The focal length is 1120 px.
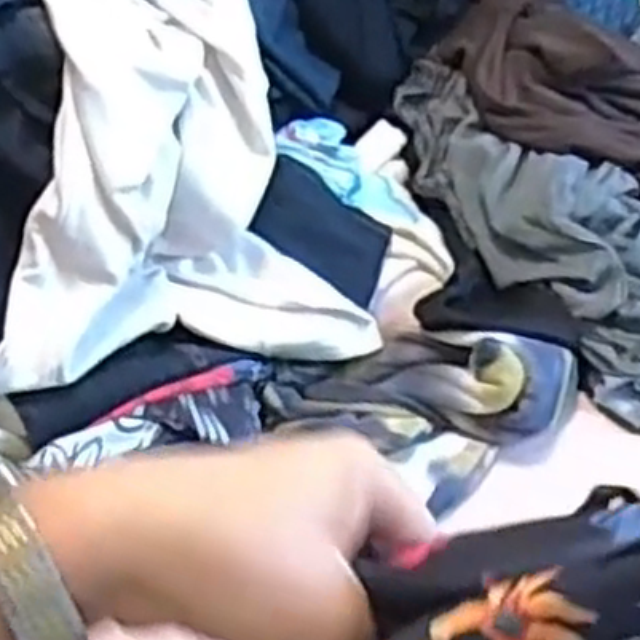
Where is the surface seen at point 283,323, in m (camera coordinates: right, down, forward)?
(-0.032, 0.003, 0.948)

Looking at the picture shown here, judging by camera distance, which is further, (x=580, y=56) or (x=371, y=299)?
(x=580, y=56)

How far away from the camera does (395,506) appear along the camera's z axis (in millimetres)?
379

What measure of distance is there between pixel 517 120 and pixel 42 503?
2.842 ft

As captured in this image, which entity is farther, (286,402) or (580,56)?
(580,56)

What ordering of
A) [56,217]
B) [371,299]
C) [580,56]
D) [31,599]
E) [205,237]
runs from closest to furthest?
[31,599] < [56,217] < [205,237] < [371,299] < [580,56]

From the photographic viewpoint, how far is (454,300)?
0.971 m

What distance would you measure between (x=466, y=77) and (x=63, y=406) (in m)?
0.573

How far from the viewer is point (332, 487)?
0.357 metres

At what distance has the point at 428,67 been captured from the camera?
47.88 inches

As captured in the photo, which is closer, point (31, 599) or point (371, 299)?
point (31, 599)

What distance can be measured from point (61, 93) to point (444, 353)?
0.383m

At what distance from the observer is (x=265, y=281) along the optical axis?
959 mm

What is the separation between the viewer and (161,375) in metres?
0.897

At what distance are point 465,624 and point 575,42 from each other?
0.925 meters

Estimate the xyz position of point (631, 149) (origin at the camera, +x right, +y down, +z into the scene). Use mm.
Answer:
(293, -162, 1080)

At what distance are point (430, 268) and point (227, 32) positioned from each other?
0.298 m

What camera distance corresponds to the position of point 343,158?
1109 millimetres

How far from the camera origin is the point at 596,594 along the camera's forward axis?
0.951 ft

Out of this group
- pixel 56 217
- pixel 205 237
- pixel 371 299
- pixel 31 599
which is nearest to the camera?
pixel 31 599

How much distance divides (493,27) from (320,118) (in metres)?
0.222

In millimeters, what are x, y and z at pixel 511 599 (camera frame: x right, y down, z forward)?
(51, 75, 303)

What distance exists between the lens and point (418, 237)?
3.453 feet
